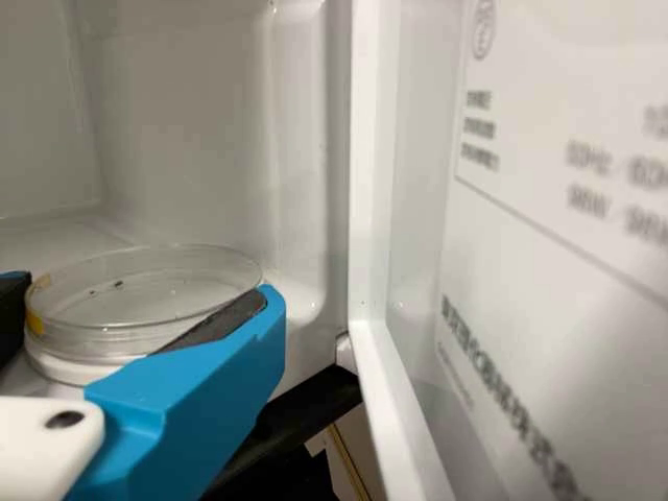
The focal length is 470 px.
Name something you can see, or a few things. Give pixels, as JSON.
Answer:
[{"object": "clear petri dish", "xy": [151, 287]}]

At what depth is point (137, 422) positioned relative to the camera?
77 mm
